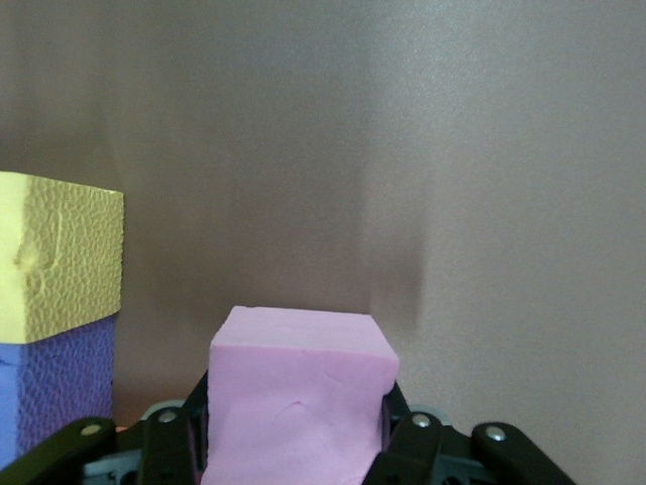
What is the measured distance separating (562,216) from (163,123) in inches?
7.57

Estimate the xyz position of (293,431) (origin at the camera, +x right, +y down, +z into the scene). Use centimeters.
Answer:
(-1.1, 5.9, 12.5)

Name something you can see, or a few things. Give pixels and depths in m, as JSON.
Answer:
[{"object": "yellow cube", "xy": [60, 256], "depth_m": 0.148}, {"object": "light pink block", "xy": [300, 405], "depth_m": 0.124}]

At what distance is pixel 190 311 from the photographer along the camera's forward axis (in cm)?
18.9

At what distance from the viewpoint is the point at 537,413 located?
0.185 meters

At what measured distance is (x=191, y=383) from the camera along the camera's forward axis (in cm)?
19.1

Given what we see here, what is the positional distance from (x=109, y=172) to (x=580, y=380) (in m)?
0.245

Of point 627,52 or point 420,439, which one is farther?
point 627,52

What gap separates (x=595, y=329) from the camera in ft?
0.595

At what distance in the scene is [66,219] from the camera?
0.491ft

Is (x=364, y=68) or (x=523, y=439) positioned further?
(x=364, y=68)

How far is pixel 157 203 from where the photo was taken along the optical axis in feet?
0.613

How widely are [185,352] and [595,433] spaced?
0.200 metres

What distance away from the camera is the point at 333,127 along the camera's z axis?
182 mm

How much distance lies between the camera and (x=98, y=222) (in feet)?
0.555

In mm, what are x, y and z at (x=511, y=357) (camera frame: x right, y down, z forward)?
(87, 52, 184)

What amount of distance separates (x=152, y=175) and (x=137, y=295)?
0.059 meters
